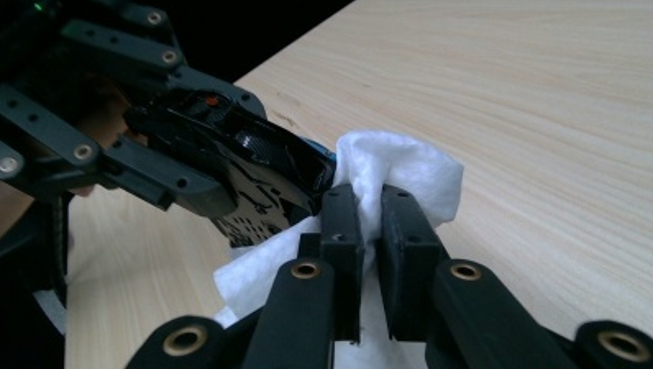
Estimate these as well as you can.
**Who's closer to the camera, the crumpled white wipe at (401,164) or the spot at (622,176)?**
The crumpled white wipe at (401,164)

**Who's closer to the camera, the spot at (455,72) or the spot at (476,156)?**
The spot at (476,156)

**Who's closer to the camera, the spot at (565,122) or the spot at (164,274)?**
The spot at (565,122)

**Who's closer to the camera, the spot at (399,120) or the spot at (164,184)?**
The spot at (164,184)

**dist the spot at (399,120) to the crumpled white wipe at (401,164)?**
216 mm

